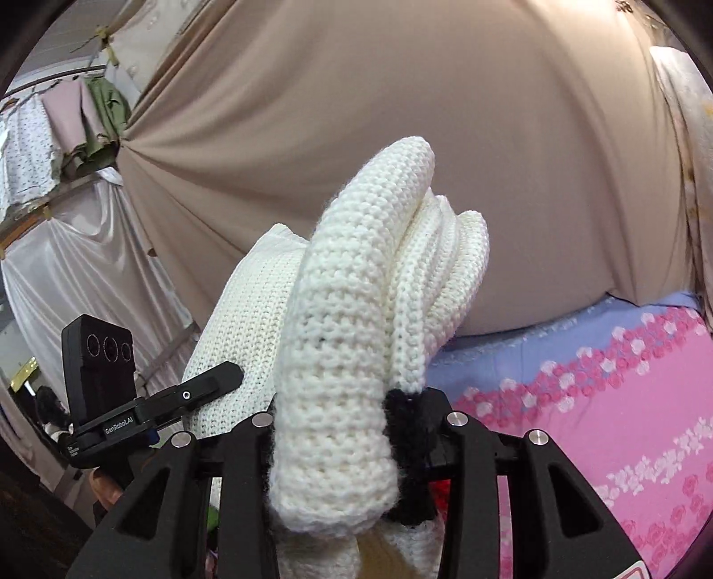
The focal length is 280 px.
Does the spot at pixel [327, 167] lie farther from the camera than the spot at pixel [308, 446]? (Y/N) Y.
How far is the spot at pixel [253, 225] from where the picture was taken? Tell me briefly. Somewhere near 0.638 m.
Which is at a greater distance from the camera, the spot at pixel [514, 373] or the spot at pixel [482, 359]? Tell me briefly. Probably the spot at pixel [482, 359].
